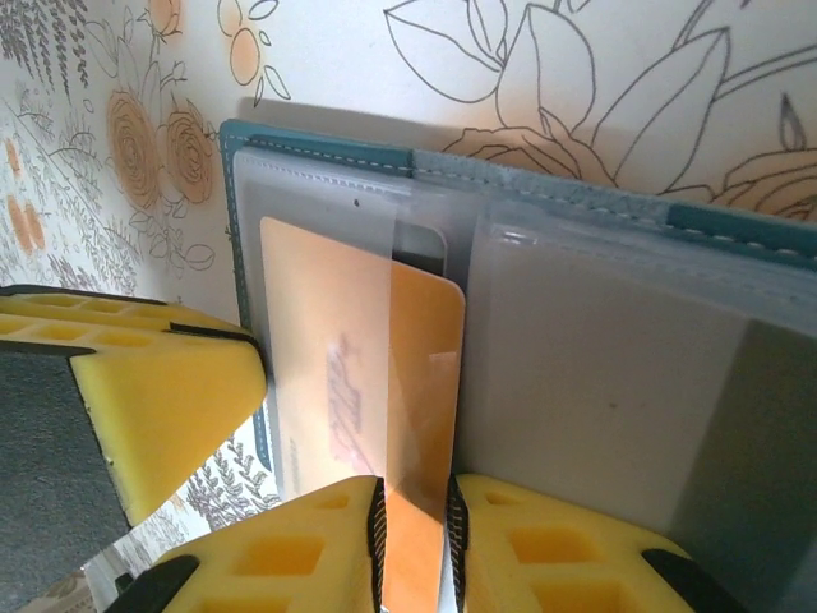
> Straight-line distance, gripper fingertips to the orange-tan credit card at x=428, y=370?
Approximately 0.024 m.
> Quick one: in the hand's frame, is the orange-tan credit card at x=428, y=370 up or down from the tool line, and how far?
0.022 m up.
